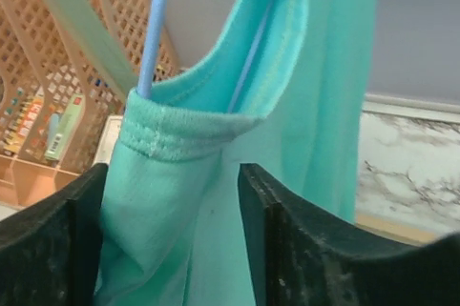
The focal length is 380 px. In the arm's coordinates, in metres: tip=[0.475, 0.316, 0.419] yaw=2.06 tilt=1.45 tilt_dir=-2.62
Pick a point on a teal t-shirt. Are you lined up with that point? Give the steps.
Teal t-shirt: at (176, 293)
Where the gripper would land, going straight down: (174, 169)
Error right in the image ~ -0.007 m
Error up in the image ~ -0.041 m
Image right, in the arm's axes = (cos(yaw), sin(yaw)) = (cos(2.06), sin(2.06)) = (-0.470, 0.883)
Image up, in the arm's axes = (-sin(yaw), cos(yaw)) = (-0.883, -0.470)
Move = error right * image right + error up * image up = -0.007 * (-0.470, 0.883) + (-0.041) * (-0.883, -0.470) = (0.039, 0.013) m
Target = tip + move = (0.475, 0.316) + (0.039, 0.013) = (0.514, 0.329) m
Distance to move = sqrt(0.039**2 + 0.013**2) = 0.041 m
Lined up (within 0.02 m)? 0.041 >= 0.02, so no
